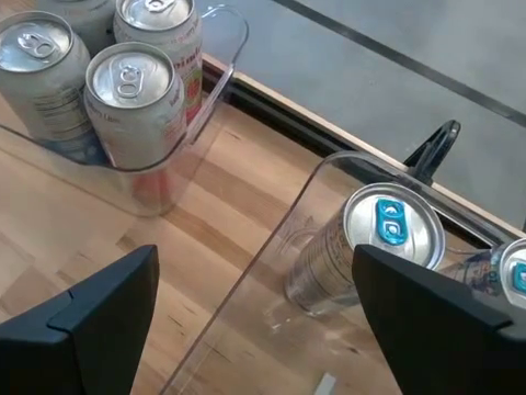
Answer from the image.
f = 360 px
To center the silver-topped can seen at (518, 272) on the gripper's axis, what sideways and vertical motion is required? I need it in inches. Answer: 5.2 inches right / 1.6 inches down
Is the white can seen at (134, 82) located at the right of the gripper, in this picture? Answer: no
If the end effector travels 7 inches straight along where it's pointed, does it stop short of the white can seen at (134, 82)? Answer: no
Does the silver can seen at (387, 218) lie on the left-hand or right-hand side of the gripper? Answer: right
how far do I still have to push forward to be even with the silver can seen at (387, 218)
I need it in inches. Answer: 2.8 inches
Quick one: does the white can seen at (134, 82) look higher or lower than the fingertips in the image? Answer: higher
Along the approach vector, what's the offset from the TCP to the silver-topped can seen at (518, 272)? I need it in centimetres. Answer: 5.4 centimetres
